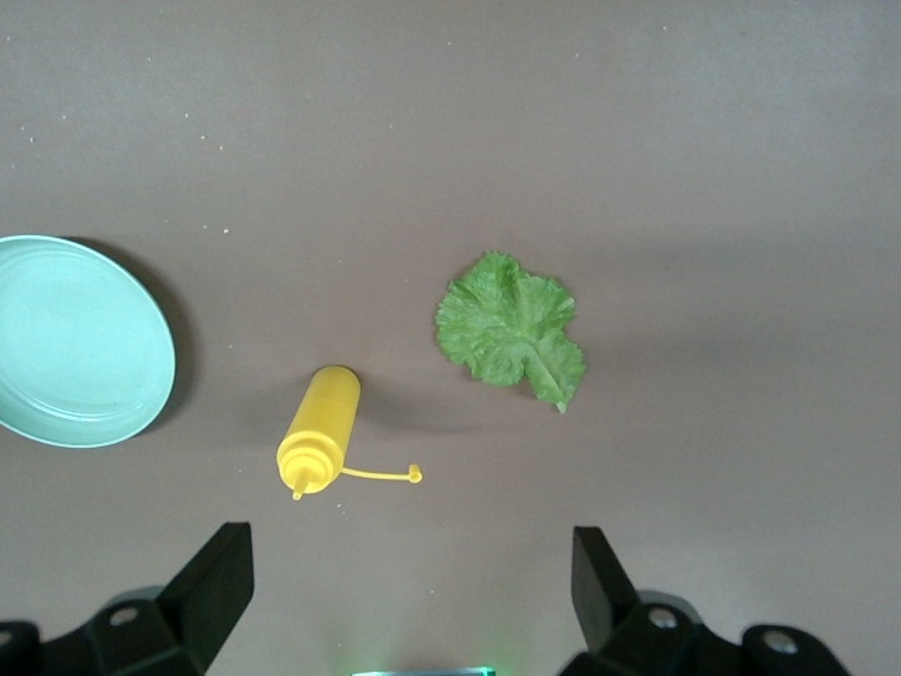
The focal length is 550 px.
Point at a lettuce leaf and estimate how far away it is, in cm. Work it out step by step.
Position in the image: (507, 331)
Endpoints: (445, 293), (584, 363)
Size in the image = sqrt((584 - 445)**2 + (363 - 293)**2) = 156 px
True size ~ 14.7 cm
Depth = focal length * true size / size in the image = 550 * 14.7 / 156 = 51.8 cm
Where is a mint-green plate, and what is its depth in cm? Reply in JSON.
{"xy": [78, 345], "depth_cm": 49.8}
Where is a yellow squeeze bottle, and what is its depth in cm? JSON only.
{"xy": [321, 430], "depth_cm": 39.7}
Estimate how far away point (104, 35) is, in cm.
42.0
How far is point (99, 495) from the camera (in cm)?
55.7
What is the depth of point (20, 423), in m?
0.51
